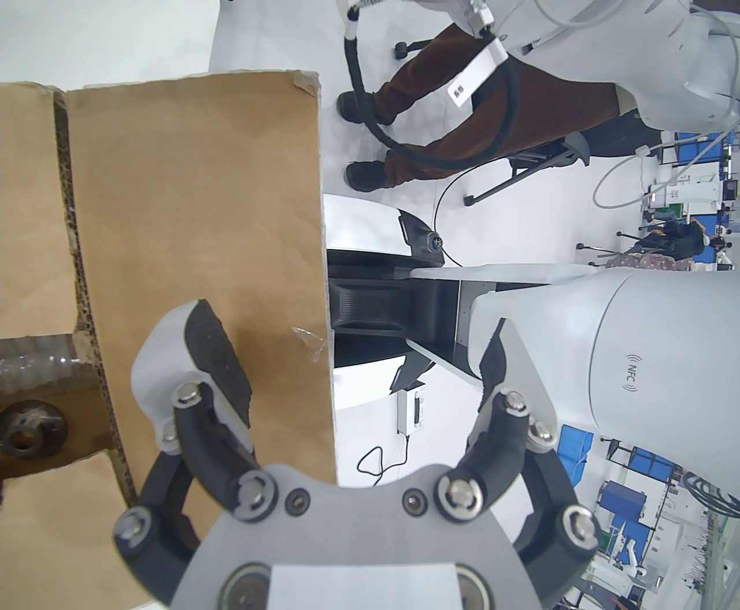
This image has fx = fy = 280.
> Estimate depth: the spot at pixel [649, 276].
28.8 cm.
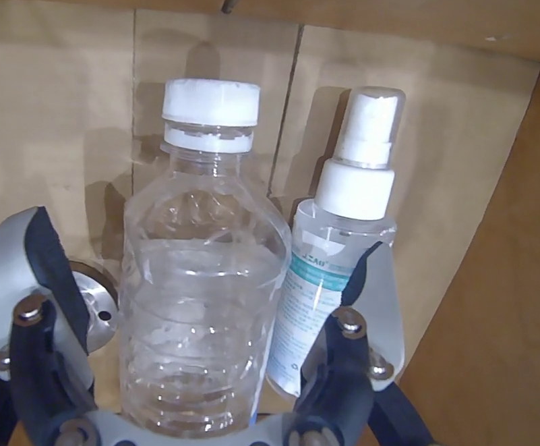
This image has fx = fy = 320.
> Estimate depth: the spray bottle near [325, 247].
13.9 cm.
